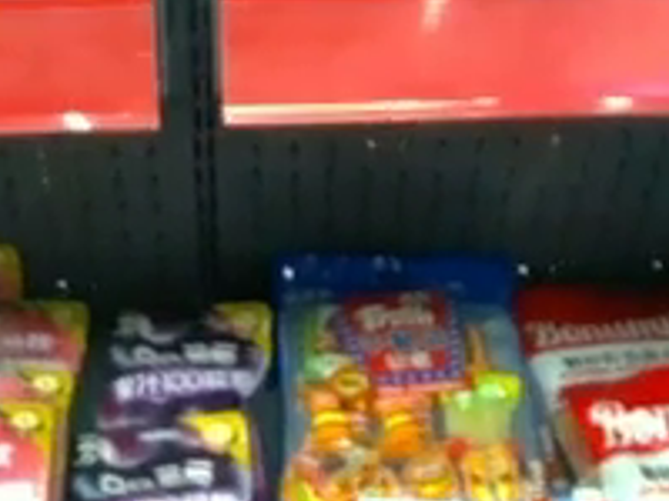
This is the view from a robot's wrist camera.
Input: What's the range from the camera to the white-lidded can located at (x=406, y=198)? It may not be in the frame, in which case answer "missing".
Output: missing
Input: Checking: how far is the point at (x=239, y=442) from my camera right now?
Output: 67.3 centimeters
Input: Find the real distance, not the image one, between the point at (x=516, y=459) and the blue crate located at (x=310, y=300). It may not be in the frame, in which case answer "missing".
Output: missing
